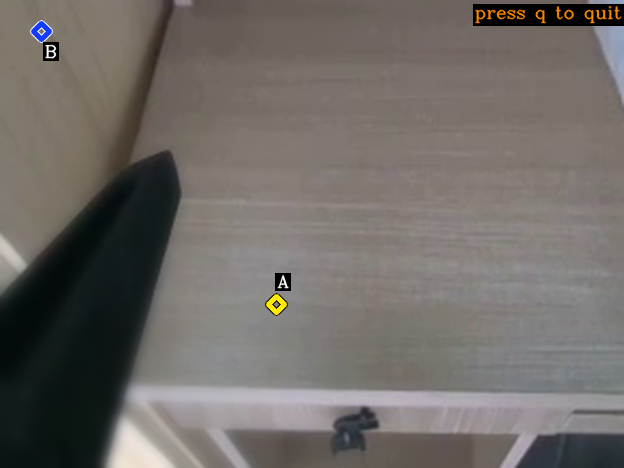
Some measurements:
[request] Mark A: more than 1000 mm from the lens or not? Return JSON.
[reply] {"estimate": false}
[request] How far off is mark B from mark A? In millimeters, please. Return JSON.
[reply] {"estimate_mm": 213}
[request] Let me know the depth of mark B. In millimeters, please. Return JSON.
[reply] {"estimate_mm": 425}
